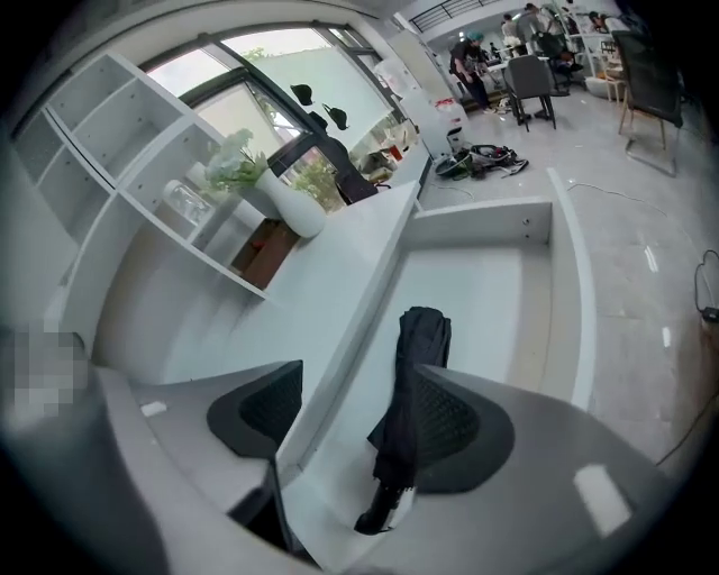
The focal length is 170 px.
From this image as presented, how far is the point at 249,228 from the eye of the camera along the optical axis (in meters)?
0.650

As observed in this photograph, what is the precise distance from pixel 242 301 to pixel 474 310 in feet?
2.377

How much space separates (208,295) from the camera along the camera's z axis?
0.561 metres

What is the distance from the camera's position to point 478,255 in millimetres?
249

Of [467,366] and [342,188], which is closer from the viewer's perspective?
[467,366]

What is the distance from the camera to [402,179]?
135.9 centimetres

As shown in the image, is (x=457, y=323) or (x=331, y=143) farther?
(x=331, y=143)

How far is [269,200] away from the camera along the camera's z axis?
41.2 cm

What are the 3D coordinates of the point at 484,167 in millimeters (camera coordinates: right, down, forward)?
(1025, -943, 1017)

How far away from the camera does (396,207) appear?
0.257 meters

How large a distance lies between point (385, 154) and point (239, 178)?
148.5cm

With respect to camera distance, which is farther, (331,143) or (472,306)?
(331,143)

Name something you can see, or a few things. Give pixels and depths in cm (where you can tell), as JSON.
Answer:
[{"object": "drawer floor", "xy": [482, 293], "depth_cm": 21.9}, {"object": "umbrella", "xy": [409, 384]}]

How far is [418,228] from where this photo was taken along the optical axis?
0.992ft

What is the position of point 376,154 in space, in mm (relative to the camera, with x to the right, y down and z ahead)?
(168, -1136, 1262)

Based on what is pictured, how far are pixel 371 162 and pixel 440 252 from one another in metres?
1.415

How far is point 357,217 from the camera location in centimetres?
33.0

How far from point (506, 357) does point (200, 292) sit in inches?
35.50
